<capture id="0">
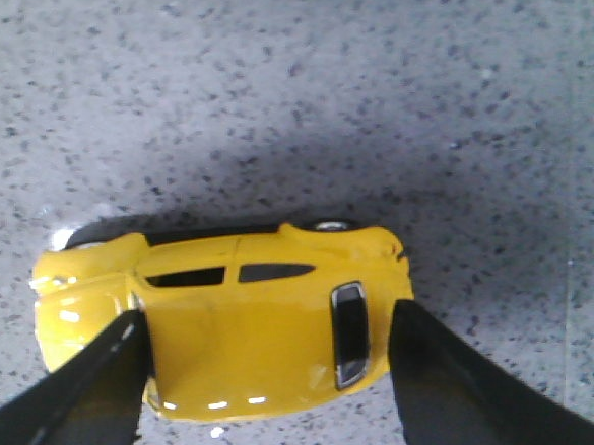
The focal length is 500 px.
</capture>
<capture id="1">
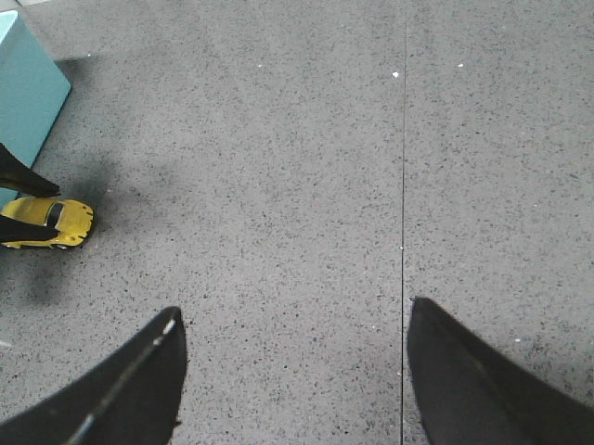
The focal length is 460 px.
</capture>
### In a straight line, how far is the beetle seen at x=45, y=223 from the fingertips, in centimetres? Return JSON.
{"answer_cm": 37.3}

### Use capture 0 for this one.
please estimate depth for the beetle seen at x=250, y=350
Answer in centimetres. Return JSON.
{"answer_cm": 10.9}

